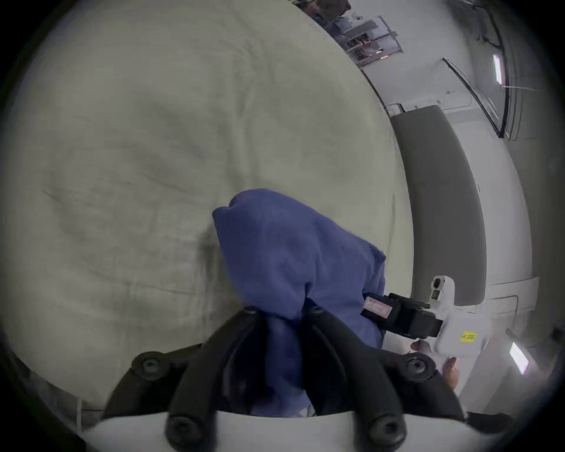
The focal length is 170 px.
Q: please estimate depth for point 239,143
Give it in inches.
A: 4.7in.
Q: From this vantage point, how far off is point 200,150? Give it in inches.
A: That's 3.9in.
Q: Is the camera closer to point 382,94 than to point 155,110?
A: No
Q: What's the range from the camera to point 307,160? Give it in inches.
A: 6.9in, roughly.
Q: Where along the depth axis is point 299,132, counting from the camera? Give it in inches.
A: Point 299,132 sits about 6.8in away.
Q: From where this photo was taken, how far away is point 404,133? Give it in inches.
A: The depth is 37.7in.
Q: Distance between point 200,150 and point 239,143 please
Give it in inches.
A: Around 1.3in, point to point.
